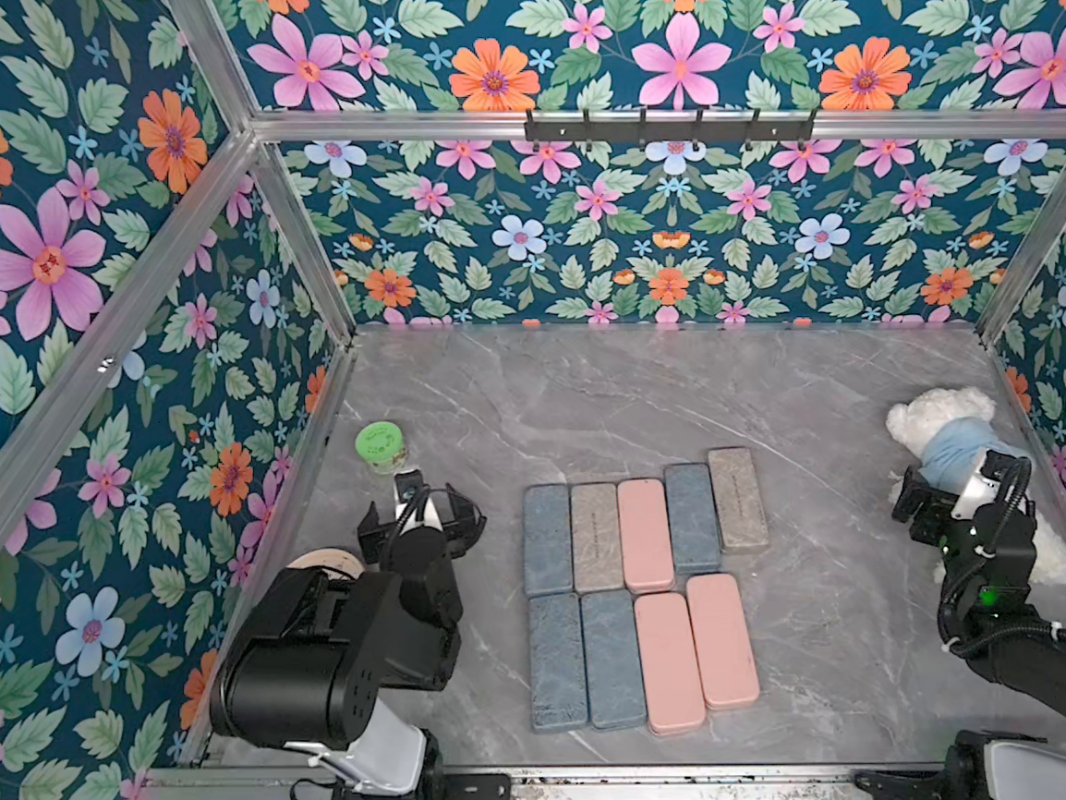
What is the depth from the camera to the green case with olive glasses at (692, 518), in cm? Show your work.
Edge pixels: (684, 462), (699, 573)
Real size ≈ 16.5 cm
Size in pixels = sqrt((699 - 684)^2 + (573 - 462)^2) = 112 px
Focal length ≈ 680 px
Distance from the camera = focal length * real size / size in pixels = 680 * 16.5 / 112 = 100.2 cm
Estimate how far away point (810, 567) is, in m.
0.939
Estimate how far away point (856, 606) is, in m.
0.907
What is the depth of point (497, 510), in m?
0.995
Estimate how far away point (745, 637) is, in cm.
84.9
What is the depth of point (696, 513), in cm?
95.1
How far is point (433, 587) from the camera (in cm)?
72.1
